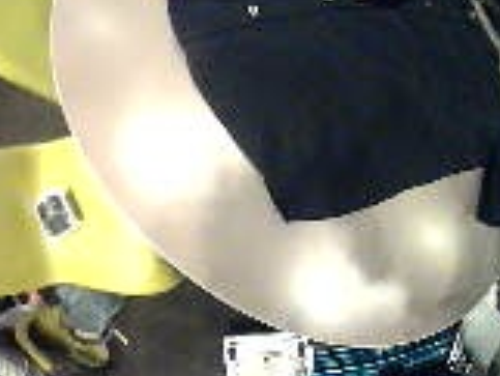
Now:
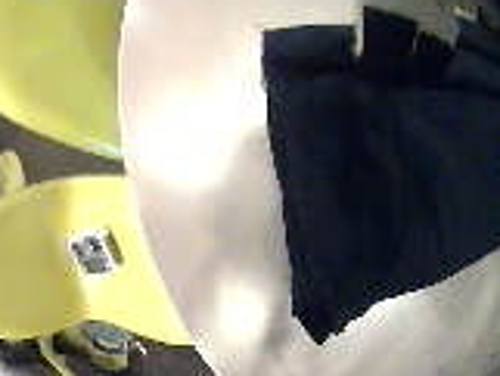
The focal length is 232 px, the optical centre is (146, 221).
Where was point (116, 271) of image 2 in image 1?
[77, 227]
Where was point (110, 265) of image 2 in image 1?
[71, 221]
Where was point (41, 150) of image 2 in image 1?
hidden
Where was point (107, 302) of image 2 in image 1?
[70, 260]
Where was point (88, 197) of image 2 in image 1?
[51, 159]
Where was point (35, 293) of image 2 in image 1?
[2, 251]
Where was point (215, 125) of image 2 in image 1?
[105, 26]
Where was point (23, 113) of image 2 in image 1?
out of view
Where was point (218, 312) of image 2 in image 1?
[120, 151]
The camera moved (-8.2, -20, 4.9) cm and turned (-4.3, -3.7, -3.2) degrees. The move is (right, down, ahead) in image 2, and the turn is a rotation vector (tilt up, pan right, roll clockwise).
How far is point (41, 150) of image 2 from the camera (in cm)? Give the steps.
Match in image 1: hidden, so can't triangulate
Depth ≈ 140.3 cm
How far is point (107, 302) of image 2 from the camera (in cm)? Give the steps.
Match in image 1: (70, 260)
Lens distortion: small
Without the rotation = (70, 260) rotated by (4.3, 3.7, 3.2) degrees = (85, 238)
Disparity in y = 238 − 302 = -64 px
Pixels from centre = 238 − 221 = 17 px
Depth = (focal length × move down − pixels from centre × move ahead) / disparity = (232 × (-20) − 17 × 4.9) / (-64) = (-4640 − 83.3) / (-64) = -4723.3 / (-64) = 73.8 cm
